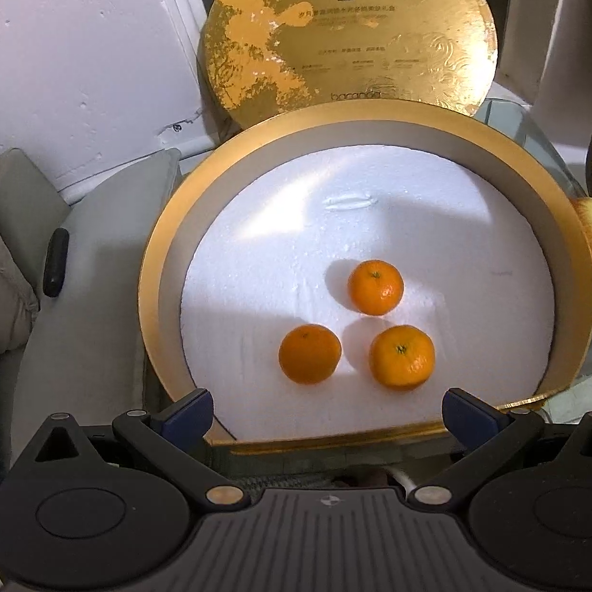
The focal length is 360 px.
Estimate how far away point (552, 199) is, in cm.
26.9
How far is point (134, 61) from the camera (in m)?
0.349
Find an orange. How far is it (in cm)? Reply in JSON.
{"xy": [309, 351], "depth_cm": 24.9}
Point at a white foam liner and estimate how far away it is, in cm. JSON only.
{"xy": [272, 264], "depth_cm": 33.0}
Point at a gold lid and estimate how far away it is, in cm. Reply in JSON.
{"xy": [288, 39], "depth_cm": 34.3}
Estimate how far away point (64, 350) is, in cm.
32.0
